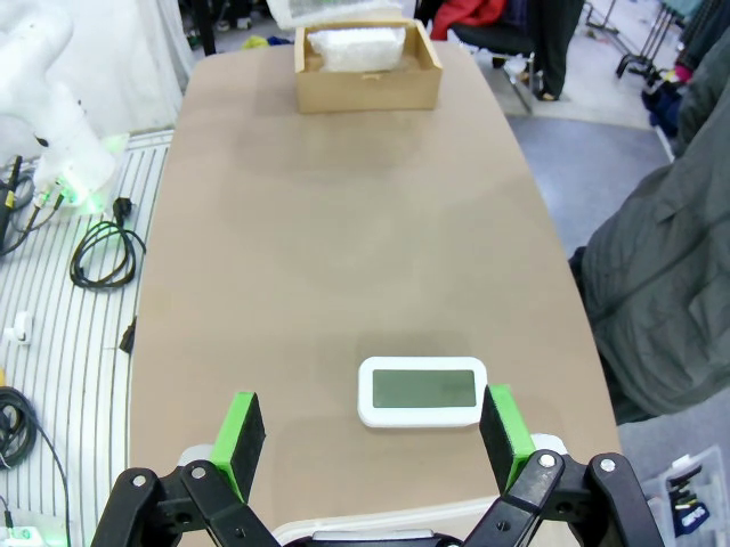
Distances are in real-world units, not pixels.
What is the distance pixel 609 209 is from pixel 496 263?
1.675 meters

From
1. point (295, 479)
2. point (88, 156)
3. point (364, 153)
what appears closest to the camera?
point (295, 479)

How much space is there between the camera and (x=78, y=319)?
0.620m

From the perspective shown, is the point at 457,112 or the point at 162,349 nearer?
the point at 162,349

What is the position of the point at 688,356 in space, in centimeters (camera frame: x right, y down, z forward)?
(45.4, 10.4, 45.3)

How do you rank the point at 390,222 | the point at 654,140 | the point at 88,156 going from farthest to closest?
the point at 654,140 > the point at 88,156 > the point at 390,222

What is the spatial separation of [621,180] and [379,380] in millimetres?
2133

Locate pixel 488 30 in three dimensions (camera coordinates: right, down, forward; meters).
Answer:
(0.637, -1.303, 1.810)

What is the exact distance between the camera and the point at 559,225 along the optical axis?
1.736 m

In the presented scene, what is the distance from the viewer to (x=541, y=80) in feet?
7.083

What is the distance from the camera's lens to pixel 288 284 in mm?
520

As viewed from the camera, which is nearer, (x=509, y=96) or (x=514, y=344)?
(x=514, y=344)

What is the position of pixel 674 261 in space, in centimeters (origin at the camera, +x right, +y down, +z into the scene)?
(42.4, -2.9, 45.9)

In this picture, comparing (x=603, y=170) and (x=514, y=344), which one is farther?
(x=603, y=170)

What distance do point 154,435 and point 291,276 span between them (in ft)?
0.862

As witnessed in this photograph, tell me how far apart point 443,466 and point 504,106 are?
7.193ft

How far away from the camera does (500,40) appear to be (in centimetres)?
180.0

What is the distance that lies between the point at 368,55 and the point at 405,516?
0.739 metres

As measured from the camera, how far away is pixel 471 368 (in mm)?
428

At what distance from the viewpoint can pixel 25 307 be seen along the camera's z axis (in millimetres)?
624

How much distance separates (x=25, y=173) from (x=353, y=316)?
3.061ft

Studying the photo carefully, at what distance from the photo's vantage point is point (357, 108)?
67.9 centimetres

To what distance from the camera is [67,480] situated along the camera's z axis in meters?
0.491
